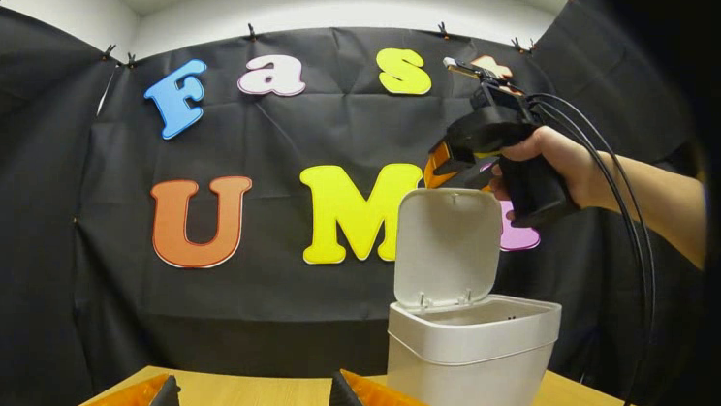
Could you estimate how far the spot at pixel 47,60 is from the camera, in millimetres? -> About 472 millimetres.
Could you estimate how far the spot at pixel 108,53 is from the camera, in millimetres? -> About 730 millimetres.
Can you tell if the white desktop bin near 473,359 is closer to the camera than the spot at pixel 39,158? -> Yes.
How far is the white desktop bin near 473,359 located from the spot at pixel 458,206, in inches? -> About 9.8 inches.
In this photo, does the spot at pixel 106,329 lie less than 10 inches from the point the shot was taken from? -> No.
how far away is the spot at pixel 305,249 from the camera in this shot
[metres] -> About 0.764 metres.
